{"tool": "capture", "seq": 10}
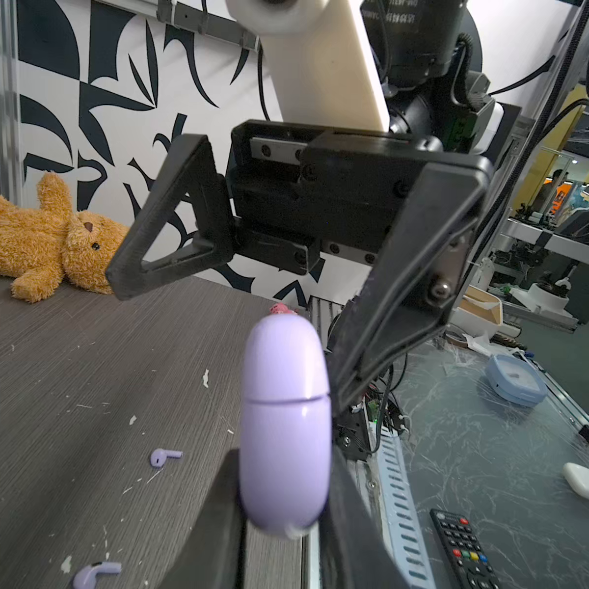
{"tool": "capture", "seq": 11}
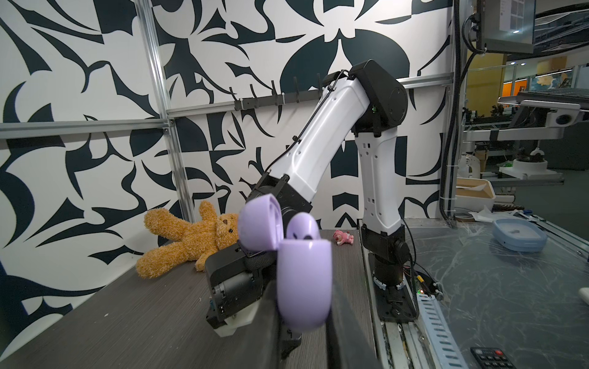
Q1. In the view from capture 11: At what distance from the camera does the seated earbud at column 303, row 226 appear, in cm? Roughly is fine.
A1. 7

